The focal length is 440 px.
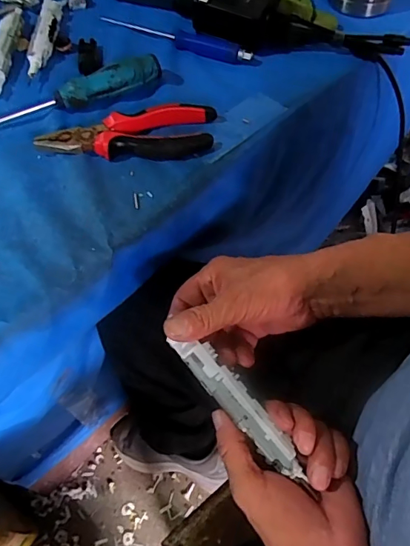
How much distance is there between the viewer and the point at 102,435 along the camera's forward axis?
0.892 metres

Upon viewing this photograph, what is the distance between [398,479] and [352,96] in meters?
0.423

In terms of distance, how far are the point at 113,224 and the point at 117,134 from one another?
9.6 centimetres

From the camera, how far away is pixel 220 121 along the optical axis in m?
0.432

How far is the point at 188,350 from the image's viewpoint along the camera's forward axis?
1.122ft

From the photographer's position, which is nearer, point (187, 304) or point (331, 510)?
point (331, 510)

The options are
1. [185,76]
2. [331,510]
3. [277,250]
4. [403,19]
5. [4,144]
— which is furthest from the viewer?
[277,250]

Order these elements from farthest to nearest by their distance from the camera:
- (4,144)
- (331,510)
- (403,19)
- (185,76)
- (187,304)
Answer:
(403,19), (185,76), (4,144), (187,304), (331,510)

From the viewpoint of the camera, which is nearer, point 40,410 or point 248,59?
point 248,59

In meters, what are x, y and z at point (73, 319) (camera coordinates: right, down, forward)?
(-0.107, 0.038, 0.363)

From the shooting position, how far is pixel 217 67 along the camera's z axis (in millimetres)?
486

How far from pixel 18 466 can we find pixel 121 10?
643 mm

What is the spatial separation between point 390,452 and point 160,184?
0.900 feet

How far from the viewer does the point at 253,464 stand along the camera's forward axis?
30.6cm

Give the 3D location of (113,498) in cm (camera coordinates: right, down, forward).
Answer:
(-16.9, 41.9, 83.7)

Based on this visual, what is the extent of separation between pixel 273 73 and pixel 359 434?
372mm

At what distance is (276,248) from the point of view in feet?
2.246

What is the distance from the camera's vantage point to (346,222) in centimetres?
105.7

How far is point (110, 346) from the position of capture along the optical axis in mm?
489

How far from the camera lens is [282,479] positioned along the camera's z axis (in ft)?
1.008

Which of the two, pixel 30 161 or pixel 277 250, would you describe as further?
pixel 277 250

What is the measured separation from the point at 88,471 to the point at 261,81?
0.758 meters

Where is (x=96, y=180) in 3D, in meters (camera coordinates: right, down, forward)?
(-0.094, -0.081, 0.385)
